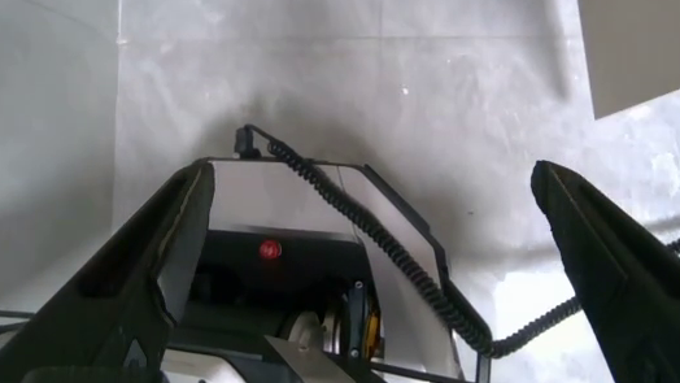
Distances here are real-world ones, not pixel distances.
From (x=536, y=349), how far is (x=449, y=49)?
55.1 centimetres

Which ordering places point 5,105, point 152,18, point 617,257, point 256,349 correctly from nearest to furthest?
point 617,257
point 256,349
point 5,105
point 152,18

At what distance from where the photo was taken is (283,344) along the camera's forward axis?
1.274 feet

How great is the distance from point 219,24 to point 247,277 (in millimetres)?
543

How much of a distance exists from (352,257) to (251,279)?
14.6 cm

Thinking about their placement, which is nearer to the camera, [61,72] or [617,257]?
[617,257]

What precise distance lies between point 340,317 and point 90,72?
2.358ft

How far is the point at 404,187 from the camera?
77.9cm

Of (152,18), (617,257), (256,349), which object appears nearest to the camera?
(617,257)

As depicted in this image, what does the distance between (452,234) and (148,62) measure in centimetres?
71.6

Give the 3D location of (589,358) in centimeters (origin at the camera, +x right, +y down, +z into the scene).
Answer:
(42.6, 28.5, 71.3)

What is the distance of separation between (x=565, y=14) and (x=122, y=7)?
2.893ft

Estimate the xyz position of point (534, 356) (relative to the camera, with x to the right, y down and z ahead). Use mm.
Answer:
(340, 289, 736)

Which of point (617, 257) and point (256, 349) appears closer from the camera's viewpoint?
point (617, 257)

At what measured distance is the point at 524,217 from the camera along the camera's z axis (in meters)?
0.730

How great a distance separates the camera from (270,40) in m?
0.827

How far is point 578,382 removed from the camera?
723 mm

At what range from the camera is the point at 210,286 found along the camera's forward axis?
0.600 metres

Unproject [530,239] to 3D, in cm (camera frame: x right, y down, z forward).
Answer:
(33.1, 8.3, 72.9)

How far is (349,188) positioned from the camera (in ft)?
1.779

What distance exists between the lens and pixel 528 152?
0.722 metres

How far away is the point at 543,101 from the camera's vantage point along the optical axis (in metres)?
0.713
